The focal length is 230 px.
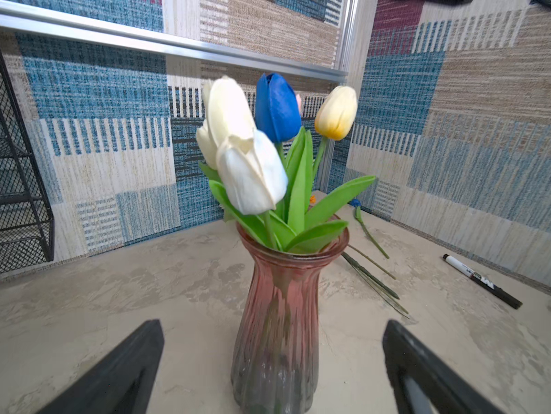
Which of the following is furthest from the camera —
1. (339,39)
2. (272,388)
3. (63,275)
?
(339,39)

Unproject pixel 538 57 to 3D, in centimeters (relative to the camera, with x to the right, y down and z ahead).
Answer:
(52.9, -28.0, 46.3)

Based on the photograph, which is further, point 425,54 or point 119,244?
point 425,54

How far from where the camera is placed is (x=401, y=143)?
0.695 meters

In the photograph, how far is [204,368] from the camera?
11.86 inches

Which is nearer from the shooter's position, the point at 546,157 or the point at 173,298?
the point at 173,298

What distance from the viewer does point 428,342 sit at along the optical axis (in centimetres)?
36.8

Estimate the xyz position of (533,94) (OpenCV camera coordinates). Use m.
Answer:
(0.534, -0.217, 0.478)

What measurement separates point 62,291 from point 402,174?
2.767 ft

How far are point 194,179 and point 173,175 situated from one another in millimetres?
53

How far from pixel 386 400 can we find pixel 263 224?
0.283 meters

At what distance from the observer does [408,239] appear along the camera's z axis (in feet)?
2.086

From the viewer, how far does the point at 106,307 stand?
0.362 metres

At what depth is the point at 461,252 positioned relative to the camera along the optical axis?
25.09 inches

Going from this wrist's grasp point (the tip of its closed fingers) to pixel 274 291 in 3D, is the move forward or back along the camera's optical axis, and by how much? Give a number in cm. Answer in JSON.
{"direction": "forward", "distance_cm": 10.1}

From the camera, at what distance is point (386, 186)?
76.0 centimetres

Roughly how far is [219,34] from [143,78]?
0.189m

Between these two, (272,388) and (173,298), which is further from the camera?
(173,298)

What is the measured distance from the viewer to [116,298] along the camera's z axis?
0.379 meters

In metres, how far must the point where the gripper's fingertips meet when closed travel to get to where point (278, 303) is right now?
0.109

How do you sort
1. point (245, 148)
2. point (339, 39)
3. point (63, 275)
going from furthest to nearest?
point (339, 39)
point (63, 275)
point (245, 148)

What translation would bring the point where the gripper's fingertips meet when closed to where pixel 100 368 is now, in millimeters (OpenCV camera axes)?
(-51, -3, -27)

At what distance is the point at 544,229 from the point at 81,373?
86.0cm

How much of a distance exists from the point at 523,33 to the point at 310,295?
0.678 m

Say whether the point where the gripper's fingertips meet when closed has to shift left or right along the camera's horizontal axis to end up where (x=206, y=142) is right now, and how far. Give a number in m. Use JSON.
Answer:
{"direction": "left", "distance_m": 0.043}

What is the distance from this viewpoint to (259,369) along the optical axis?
0.226m

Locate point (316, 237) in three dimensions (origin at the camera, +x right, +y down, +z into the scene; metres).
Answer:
(0.029, 0.020, 0.163)
